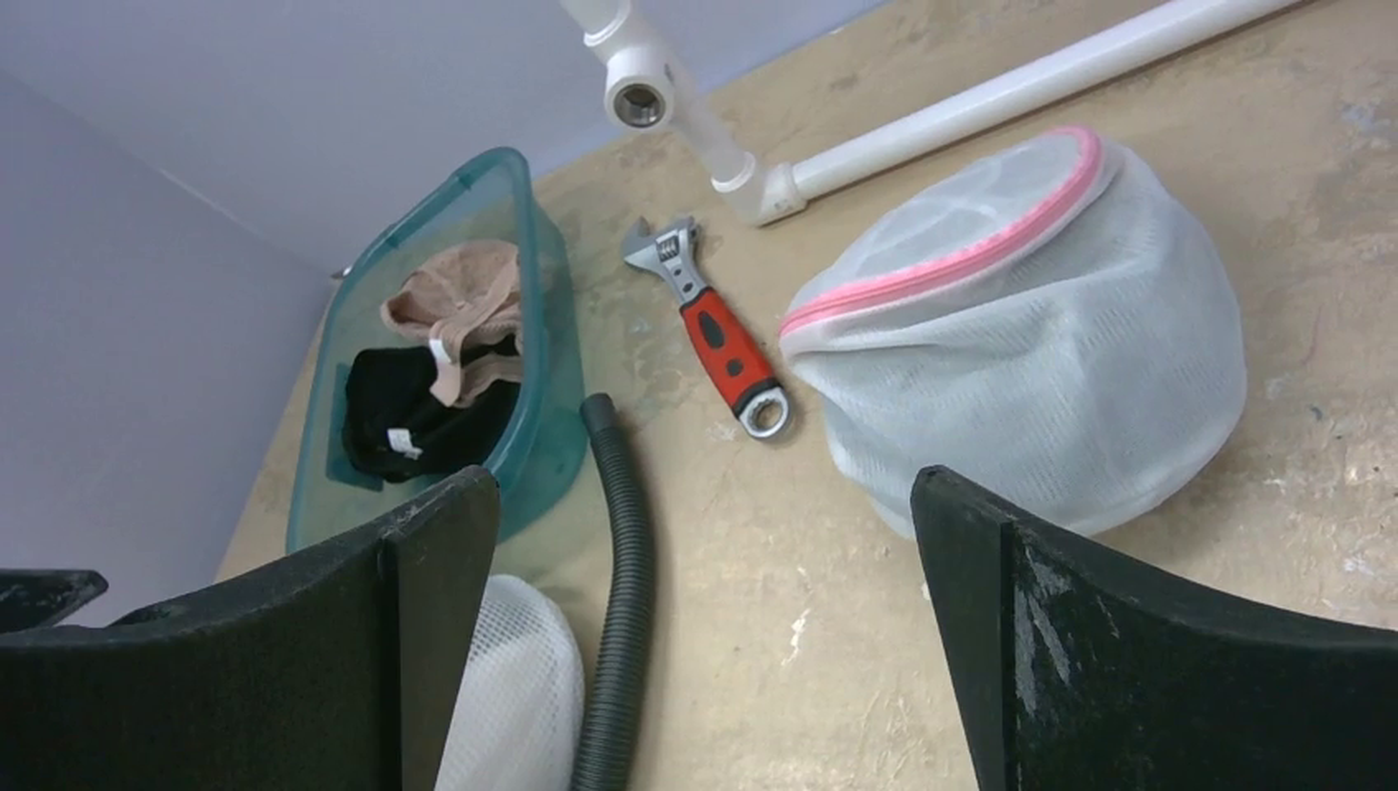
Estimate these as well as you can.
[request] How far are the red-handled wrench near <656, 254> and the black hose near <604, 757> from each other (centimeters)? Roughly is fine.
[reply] 34
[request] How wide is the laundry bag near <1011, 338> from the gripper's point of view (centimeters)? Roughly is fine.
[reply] 17
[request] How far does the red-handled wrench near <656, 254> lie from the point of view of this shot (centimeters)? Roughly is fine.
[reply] 54
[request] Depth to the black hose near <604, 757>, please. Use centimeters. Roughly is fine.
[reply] 36
